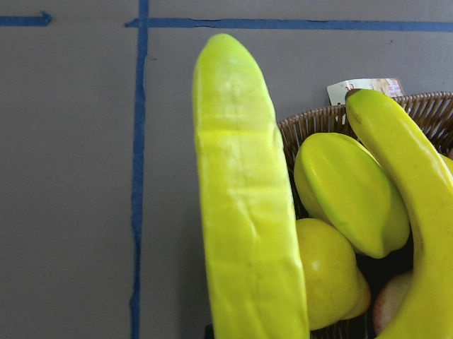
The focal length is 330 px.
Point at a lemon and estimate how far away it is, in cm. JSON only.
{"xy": [329, 271], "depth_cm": 20.8}
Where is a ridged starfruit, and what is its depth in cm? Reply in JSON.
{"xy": [350, 191], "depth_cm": 22.3}
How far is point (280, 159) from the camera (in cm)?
16.6
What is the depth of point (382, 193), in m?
0.217
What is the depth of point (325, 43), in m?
0.320
